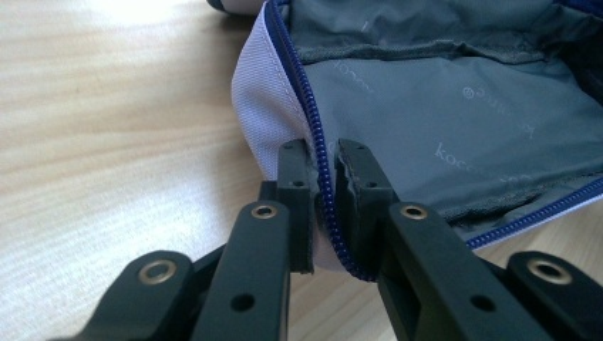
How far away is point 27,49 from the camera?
0.161 metres

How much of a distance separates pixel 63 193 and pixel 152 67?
0.085 metres

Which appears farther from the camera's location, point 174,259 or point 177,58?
point 177,58

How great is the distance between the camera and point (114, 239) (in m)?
0.134

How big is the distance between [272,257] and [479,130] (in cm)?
14.9

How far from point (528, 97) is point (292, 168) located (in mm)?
176

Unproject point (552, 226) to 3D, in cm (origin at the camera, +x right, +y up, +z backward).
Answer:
(19.0, -4.3, -23.0)

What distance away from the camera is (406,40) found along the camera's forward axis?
0.180 meters

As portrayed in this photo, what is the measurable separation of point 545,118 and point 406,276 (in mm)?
172

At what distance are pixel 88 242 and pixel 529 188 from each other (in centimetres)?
20.5

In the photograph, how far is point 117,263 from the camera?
0.131 metres

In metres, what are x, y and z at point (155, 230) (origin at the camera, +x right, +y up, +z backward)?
(-0.066, -0.028, -0.141)

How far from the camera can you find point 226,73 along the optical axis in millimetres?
195

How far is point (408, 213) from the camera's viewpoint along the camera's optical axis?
7.7 cm

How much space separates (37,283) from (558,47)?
0.973ft

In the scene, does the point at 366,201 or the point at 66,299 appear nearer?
the point at 366,201

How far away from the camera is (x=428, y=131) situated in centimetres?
15.3

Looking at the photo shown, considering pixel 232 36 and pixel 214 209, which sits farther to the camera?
pixel 232 36

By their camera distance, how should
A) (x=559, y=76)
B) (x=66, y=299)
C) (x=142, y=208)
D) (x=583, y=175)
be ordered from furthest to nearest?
(x=559, y=76) > (x=583, y=175) > (x=142, y=208) > (x=66, y=299)

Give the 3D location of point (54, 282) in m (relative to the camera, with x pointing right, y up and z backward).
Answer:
(-0.097, -0.045, -0.121)

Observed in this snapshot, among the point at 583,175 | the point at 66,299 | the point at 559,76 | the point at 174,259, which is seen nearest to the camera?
the point at 174,259

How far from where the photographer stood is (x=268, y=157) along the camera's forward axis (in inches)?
4.44

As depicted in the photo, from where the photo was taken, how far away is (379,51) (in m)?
0.170
